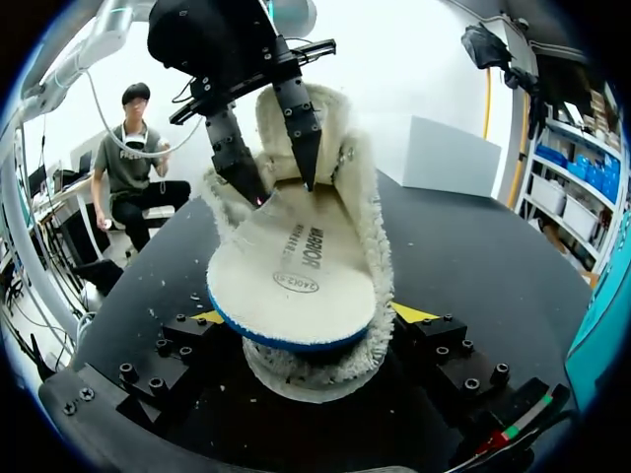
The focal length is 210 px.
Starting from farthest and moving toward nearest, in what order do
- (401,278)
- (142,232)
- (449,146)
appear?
(142,232) → (449,146) → (401,278)

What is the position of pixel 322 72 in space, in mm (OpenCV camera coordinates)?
(43, -1138, 1144)

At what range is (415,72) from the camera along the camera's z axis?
3.659 feet

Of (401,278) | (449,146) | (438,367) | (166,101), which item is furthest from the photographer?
(166,101)

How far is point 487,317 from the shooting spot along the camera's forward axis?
11.2 cm

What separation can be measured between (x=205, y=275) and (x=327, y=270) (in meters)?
0.109

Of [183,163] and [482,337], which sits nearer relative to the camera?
[482,337]

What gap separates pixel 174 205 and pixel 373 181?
141.9 centimetres

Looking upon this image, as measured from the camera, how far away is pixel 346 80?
1180 millimetres

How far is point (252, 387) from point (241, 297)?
5.4cm

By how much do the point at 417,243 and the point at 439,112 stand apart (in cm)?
172.7

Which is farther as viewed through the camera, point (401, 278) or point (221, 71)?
point (401, 278)

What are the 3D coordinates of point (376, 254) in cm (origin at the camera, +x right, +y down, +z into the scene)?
(2.7, 0.9, 9.3)

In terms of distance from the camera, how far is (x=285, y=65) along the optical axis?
0.355ft

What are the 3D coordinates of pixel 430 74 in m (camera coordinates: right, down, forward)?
(0.905, -1.276, 1.108)

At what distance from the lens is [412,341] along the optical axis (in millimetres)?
71

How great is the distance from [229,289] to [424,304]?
13.0cm

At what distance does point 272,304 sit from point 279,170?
13.1cm

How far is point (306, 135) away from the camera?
0.419 ft

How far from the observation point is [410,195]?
1.089 ft

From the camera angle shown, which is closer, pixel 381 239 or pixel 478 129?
pixel 381 239

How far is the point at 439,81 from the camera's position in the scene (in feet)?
3.711

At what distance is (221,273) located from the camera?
0.248ft
